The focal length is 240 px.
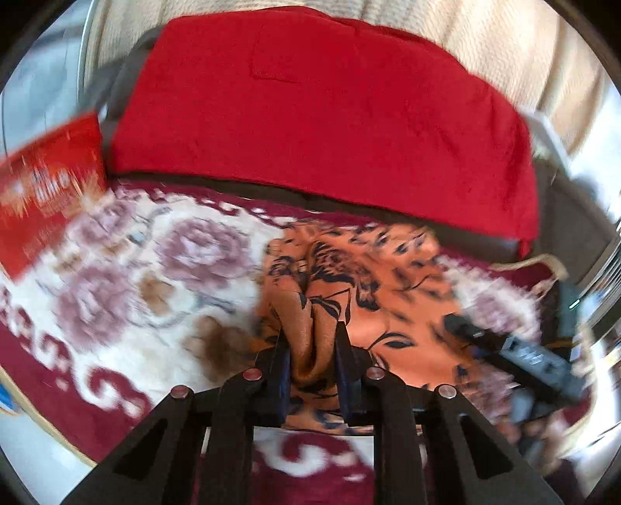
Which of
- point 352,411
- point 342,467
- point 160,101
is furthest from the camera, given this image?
point 160,101

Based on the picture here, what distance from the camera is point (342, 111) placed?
15.83 inches

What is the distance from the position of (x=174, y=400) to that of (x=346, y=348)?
7.2 cm

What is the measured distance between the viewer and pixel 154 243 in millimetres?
259

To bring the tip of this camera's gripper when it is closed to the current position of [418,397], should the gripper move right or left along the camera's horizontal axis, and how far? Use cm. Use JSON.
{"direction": "right", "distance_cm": 3.8}

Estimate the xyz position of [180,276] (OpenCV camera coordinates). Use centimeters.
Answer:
(-14.8, 1.1, 24.3)

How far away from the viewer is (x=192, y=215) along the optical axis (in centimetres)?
31.9

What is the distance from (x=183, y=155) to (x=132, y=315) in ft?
1.164

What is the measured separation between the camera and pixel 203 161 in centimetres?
40.4

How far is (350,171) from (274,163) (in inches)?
5.72

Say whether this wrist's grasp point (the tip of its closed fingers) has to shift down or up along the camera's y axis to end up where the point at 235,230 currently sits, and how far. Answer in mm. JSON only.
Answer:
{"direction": "up", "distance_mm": 86}

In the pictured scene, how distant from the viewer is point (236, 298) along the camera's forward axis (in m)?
0.251

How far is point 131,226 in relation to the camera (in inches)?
10.75

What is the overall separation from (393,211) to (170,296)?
0.413 metres

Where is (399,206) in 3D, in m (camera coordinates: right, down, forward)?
(0.179, -0.121, 0.442)

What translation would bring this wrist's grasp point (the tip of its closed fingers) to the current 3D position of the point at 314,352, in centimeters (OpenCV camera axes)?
(0.3, 0.6, -2.3)

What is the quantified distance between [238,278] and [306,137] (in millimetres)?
307

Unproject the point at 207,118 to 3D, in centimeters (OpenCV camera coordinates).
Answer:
(-21.1, -30.5, 38.7)

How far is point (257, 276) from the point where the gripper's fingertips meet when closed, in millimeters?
162

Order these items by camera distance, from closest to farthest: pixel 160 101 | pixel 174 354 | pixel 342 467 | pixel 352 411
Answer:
pixel 352 411 → pixel 342 467 → pixel 174 354 → pixel 160 101

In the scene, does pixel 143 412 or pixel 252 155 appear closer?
pixel 143 412

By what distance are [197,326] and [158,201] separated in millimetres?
250

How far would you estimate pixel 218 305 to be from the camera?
0.237 m

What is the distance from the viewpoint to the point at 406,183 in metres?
0.432

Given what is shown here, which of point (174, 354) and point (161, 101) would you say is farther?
point (161, 101)

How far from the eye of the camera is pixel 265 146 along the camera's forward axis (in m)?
0.409

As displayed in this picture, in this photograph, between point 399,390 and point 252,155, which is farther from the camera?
point 252,155
